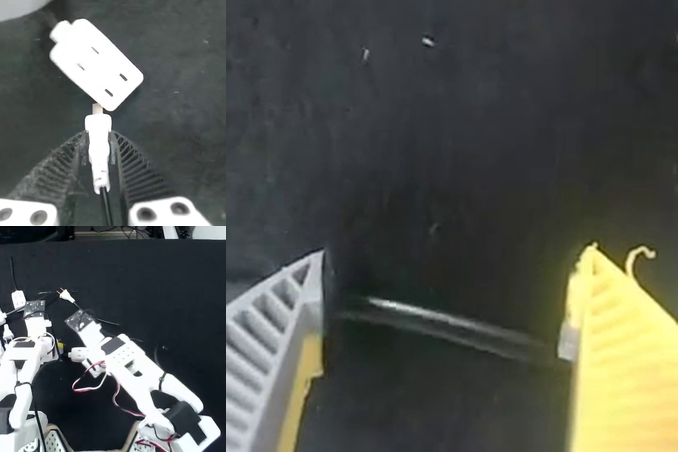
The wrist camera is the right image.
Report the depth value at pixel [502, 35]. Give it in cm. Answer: 12.8 cm
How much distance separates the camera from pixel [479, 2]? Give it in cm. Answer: 12.7 cm
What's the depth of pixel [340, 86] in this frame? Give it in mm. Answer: 126 mm
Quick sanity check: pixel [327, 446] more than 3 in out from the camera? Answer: yes
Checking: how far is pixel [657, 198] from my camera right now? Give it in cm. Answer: 13.5 cm
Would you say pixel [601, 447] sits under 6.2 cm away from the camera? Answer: no
